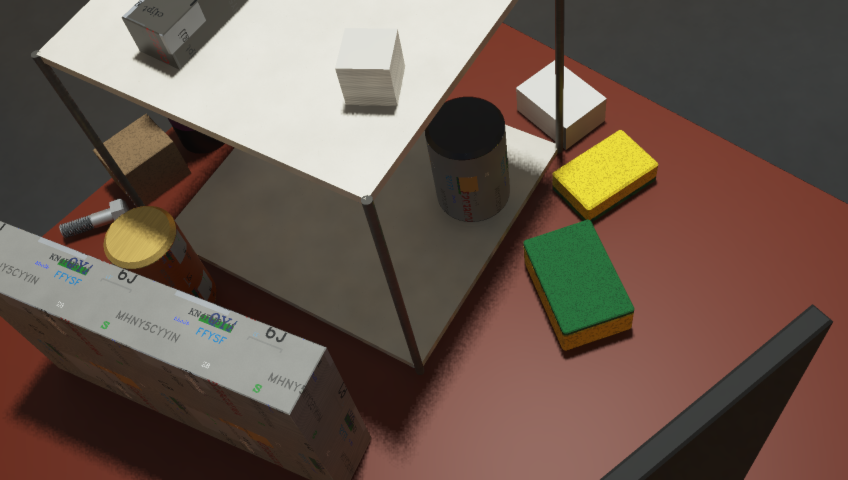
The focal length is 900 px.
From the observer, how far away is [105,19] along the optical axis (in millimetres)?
721

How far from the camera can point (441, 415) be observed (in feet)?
2.63

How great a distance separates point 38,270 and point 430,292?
1.132 feet

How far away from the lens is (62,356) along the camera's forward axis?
2.672ft

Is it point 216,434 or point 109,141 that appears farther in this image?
point 109,141

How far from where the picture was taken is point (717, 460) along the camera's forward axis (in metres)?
0.32

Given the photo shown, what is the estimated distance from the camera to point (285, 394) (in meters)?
0.62

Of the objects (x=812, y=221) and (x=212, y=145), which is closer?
(x=812, y=221)

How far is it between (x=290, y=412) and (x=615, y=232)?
402 mm

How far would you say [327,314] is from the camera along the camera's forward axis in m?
0.86

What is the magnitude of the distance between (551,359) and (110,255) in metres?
0.40

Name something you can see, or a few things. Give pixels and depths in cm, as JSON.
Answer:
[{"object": "bolt", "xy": [94, 219], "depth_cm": 94.4}, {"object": "sponge", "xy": [578, 285], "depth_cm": 81.1}]

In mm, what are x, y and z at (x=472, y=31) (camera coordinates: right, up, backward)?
(36, 153, -664)

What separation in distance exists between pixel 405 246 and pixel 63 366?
0.34 meters

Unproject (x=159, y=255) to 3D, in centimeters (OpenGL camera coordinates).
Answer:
(-23.0, -1.4, -78.6)

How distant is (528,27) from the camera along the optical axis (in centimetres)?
211.2

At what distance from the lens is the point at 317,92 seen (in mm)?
651

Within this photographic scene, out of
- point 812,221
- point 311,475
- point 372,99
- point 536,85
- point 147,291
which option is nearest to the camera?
point 372,99
